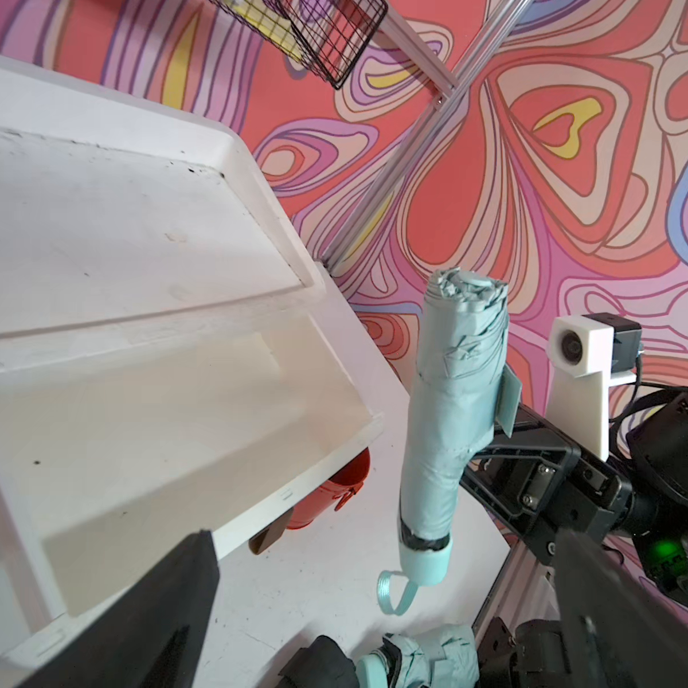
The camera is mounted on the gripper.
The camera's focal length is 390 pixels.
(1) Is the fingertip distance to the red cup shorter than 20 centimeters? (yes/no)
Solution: No
